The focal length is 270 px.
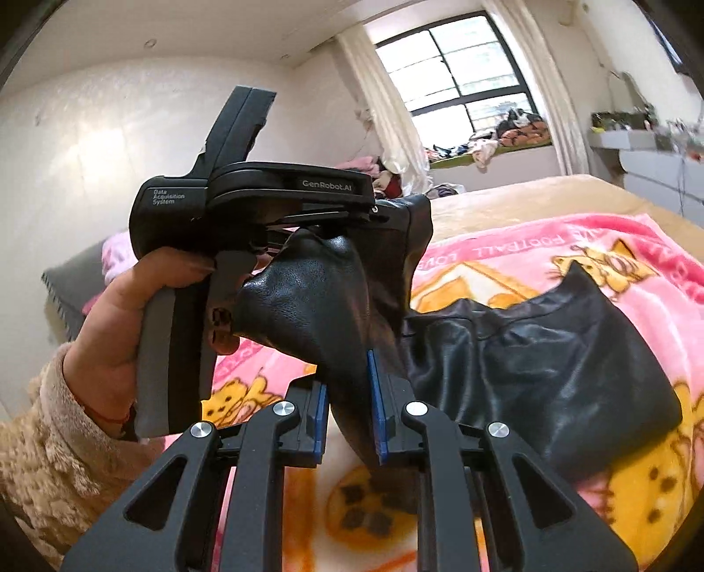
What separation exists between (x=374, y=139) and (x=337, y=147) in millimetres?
453

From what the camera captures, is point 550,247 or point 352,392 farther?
point 550,247

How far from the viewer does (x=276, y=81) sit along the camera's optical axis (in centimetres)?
239.4

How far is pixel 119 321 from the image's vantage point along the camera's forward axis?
92 mm

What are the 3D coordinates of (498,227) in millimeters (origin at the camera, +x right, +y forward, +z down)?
(487, 774, -203)

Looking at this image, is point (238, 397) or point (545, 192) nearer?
point (238, 397)

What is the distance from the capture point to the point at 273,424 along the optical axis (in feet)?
0.223

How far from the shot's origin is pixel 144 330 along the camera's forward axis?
0.101 meters

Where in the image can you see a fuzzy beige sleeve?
[53,440]

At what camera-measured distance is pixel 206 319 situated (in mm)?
121

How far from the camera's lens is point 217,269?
0.120m

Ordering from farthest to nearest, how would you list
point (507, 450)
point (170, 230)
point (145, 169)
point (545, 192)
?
point (145, 169) → point (545, 192) → point (170, 230) → point (507, 450)

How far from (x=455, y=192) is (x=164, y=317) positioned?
8.754ft

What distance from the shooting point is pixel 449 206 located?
132.8 cm

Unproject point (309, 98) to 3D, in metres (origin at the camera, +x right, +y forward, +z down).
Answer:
(-0.483, 2.670, -2.314)

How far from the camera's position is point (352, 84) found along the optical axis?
2.434m

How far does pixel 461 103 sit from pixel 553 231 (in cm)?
306.3

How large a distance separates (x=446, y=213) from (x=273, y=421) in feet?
4.281
